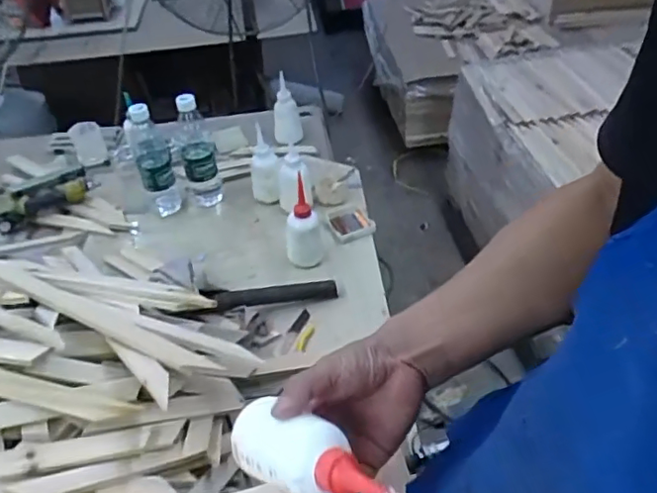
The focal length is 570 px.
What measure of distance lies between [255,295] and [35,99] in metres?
2.231

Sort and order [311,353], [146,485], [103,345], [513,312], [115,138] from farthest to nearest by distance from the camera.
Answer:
[115,138]
[311,353]
[103,345]
[146,485]
[513,312]

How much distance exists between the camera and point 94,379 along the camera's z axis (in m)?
0.660

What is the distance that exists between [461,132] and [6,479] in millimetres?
1578

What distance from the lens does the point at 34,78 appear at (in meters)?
2.098

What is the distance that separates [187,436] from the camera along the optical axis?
0.680 metres

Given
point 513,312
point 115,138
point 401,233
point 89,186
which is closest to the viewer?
point 513,312

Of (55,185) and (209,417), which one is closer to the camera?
(209,417)

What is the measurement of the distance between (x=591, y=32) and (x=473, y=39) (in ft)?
1.301

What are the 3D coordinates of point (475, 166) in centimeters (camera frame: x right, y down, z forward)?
(43.0, -23.4, 169.5)

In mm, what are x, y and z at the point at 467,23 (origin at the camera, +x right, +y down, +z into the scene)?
(539, -867, 2223)

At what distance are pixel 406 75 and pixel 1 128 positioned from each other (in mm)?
1707

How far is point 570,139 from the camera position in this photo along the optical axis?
145.1cm

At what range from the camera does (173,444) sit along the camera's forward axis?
2.194ft

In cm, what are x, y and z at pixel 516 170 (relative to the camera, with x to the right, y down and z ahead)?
(48.5, -19.7, 150.5)

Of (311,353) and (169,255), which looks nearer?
(311,353)

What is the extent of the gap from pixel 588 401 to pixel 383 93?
206.9 centimetres

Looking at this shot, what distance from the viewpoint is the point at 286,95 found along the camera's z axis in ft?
4.023

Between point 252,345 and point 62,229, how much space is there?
50.0cm

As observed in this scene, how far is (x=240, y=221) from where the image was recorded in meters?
1.095

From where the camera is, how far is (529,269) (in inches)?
18.98

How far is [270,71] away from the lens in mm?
2426

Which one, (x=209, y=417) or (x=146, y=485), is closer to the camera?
(x=146, y=485)
